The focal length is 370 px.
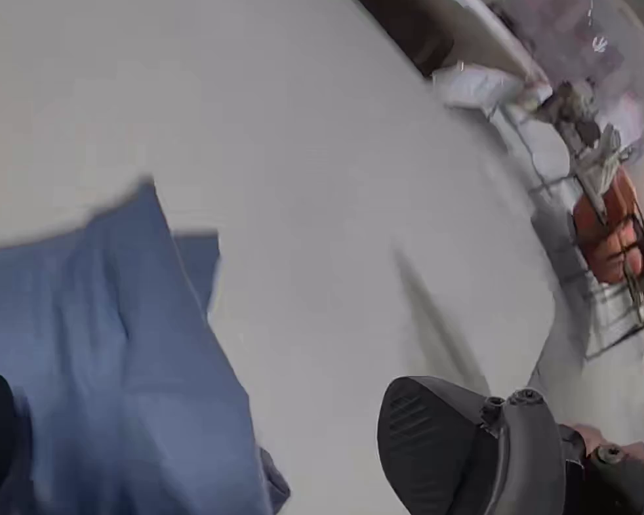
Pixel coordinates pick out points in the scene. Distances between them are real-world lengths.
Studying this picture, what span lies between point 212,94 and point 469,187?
0.396 meters

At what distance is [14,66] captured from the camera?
0.174 metres

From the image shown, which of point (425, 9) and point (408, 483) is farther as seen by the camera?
point (425, 9)

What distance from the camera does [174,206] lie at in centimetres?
21.8

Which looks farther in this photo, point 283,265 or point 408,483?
point 283,265

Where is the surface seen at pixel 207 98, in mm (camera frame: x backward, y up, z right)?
(-278, 132, -90)

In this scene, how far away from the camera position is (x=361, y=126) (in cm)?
40.7

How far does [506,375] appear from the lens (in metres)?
0.401

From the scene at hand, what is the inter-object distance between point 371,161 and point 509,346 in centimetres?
28.0

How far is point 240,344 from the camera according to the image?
0.212 meters

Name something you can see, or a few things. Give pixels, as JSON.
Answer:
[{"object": "shirt", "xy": [104, 384]}]

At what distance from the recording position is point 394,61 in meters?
0.591

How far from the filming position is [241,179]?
0.866 feet

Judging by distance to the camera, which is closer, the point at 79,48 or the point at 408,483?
the point at 408,483

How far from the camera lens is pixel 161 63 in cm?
26.2

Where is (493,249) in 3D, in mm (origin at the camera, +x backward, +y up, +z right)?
(-498, 4, 241)

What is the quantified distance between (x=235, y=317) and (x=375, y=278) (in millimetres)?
135

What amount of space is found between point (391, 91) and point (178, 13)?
0.321 metres
